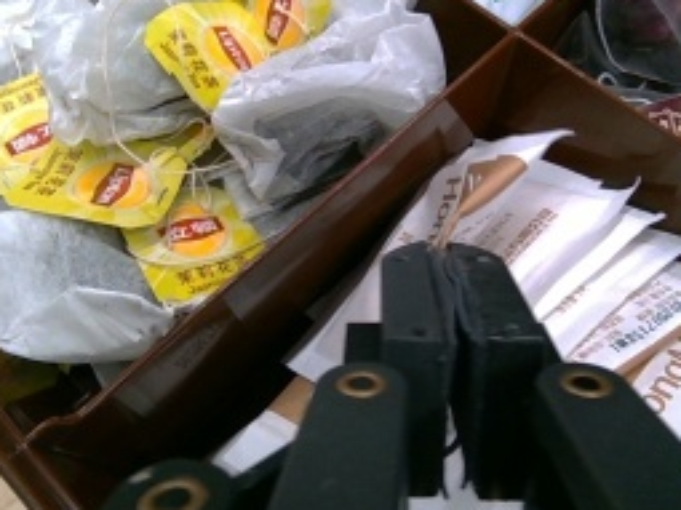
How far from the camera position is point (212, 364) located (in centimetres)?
11.5

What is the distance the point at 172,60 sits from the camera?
0.426 ft

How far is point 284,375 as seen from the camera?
0.135 meters

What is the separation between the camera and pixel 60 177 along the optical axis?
0.433 ft

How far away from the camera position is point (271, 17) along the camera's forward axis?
14.6 cm

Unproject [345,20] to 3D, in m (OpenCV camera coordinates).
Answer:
(0.001, -0.053, 0.133)

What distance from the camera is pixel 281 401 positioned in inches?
4.84

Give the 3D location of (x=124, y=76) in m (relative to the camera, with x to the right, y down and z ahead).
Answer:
(-0.046, -0.038, 0.127)

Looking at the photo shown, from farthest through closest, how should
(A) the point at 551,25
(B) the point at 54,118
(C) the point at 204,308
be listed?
(A) the point at 551,25, (B) the point at 54,118, (C) the point at 204,308

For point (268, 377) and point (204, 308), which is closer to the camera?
point (204, 308)

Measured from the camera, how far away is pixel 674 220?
127mm

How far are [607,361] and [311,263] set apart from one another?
6.3cm

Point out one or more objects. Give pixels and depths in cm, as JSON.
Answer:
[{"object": "flat white paper sachet", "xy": [567, 263], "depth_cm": 12.1}]

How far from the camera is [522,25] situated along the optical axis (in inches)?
5.22

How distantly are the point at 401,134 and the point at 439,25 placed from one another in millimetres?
38

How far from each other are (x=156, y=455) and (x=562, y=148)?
0.115m
